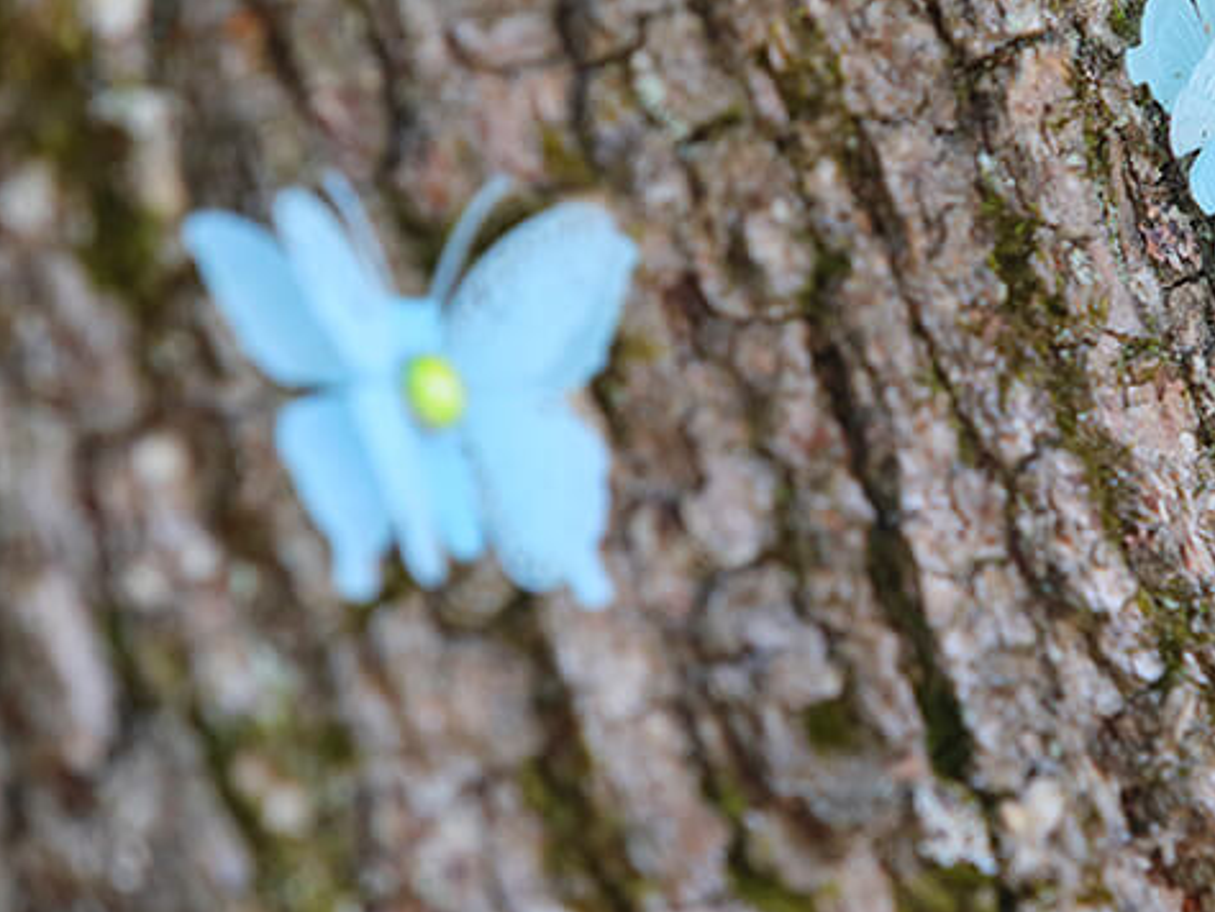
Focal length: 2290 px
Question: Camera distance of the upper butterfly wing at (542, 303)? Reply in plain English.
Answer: The z-distance from the camera to the upper butterfly wing at (542, 303) is 223 millimetres.

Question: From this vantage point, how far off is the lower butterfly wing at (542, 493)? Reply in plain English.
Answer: The lower butterfly wing at (542, 493) lies at roughly 223 millimetres from the camera.

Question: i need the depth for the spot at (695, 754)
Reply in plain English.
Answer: Looking through the camera, the spot at (695, 754) is about 227 millimetres away.

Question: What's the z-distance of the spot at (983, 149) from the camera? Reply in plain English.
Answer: Seen from the camera, the spot at (983, 149) lies at a depth of 251 millimetres.

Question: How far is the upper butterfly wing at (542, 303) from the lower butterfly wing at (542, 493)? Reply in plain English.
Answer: In the real scene, the upper butterfly wing at (542, 303) and the lower butterfly wing at (542, 493) are separated by 18 millimetres, point to point.

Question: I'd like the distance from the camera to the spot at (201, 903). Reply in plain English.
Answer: The z-distance from the camera to the spot at (201, 903) is 207 millimetres.

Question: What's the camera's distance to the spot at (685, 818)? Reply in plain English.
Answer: The spot at (685, 818) appears at a camera distance of 226 millimetres.

